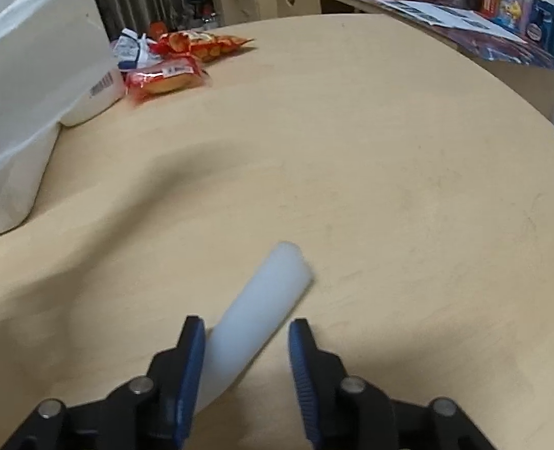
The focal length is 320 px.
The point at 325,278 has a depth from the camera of 0.142 m.
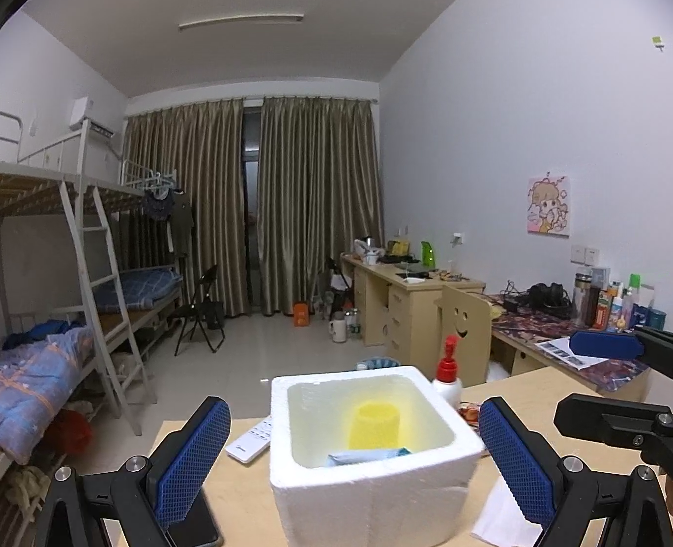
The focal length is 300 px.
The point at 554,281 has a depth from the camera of 1.232 m.
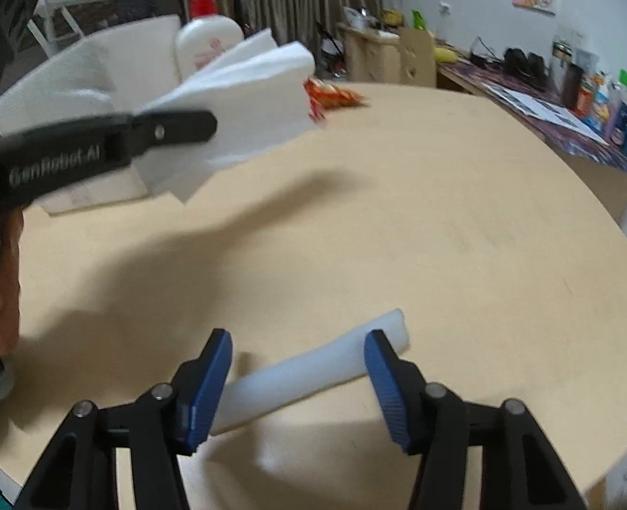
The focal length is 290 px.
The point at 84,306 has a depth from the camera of 0.150 m.
